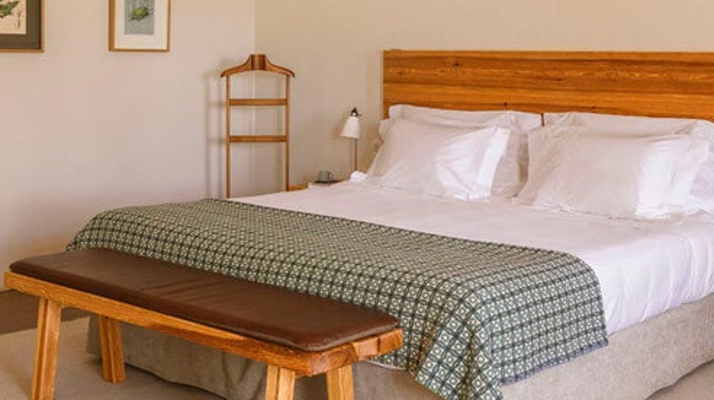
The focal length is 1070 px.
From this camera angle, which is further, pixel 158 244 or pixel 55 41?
pixel 55 41

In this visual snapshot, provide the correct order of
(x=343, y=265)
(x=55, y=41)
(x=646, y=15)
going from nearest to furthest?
(x=343, y=265)
(x=646, y=15)
(x=55, y=41)

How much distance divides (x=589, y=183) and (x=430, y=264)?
1288 mm

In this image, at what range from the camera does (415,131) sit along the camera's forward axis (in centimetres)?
524

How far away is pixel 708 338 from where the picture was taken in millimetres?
4244

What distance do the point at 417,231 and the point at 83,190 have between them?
2544 mm

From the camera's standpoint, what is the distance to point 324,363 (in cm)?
294

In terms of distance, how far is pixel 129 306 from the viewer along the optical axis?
11.4ft

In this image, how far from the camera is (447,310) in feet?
10.1

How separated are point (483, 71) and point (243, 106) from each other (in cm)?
170

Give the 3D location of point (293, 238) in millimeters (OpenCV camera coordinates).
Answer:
(-223, 135, 3857)

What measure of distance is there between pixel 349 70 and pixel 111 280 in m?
2.84

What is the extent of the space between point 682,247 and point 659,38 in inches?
48.2

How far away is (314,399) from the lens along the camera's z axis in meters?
3.56

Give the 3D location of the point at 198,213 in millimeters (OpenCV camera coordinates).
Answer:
(-632, 52, 4338)

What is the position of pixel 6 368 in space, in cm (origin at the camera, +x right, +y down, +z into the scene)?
(-137, 66, 433)

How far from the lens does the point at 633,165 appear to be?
4331 mm

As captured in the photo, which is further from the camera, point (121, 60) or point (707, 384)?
point (121, 60)

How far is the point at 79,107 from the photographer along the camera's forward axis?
5.86 meters

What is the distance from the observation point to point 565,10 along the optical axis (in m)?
5.08

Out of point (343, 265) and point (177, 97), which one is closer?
point (343, 265)

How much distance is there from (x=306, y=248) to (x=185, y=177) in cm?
288

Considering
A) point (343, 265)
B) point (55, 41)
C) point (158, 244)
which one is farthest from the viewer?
point (55, 41)
